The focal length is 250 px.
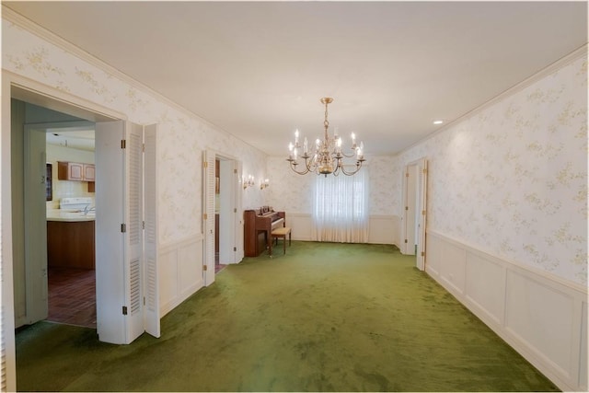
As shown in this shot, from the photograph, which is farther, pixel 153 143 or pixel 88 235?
pixel 88 235

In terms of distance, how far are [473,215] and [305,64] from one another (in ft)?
8.95

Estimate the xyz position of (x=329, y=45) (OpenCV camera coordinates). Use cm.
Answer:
(25, -106, 175)

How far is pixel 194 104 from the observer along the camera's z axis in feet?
9.98

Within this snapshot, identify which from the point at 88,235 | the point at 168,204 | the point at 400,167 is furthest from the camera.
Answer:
the point at 400,167

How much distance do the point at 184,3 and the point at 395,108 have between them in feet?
8.19

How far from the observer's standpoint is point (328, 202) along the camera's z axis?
7062mm

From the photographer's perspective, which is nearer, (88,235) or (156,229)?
(156,229)

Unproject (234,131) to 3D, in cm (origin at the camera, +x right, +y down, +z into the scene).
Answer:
(-105, -114, 436)

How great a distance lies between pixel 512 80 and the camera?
2.25 meters

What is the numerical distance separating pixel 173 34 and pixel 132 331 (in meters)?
2.56

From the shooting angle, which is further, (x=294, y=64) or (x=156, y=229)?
(x=156, y=229)

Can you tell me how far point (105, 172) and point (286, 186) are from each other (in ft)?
17.2

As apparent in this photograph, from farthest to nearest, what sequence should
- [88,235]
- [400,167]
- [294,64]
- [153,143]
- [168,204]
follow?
[400,167] > [88,235] > [168,204] > [153,143] > [294,64]

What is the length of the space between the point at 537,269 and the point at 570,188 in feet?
2.37

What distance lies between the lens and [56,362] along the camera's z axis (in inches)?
80.9

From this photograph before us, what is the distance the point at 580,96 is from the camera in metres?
1.77

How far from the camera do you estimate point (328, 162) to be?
282cm

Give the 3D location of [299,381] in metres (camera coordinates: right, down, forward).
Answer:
(0.04, 1.40, 1.88)

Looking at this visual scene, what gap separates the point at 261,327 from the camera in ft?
8.64

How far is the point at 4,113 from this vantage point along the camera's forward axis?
141 centimetres

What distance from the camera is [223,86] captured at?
2.47 metres

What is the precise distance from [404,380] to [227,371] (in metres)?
1.37
